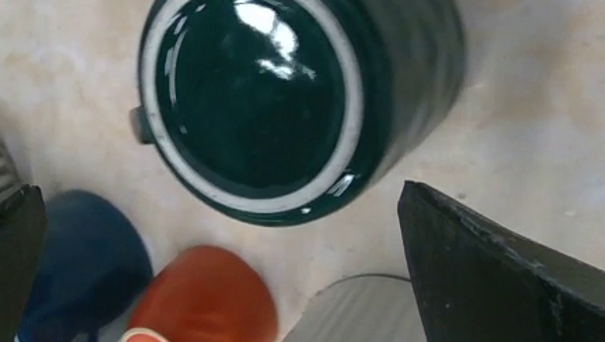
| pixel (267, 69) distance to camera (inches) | 6.2 |
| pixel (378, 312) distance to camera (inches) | 9.3 |
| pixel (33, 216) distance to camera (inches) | 5.4 |
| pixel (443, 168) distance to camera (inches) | 9.3 |
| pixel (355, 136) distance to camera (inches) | 6.0 |
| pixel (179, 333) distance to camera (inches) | 10.0 |
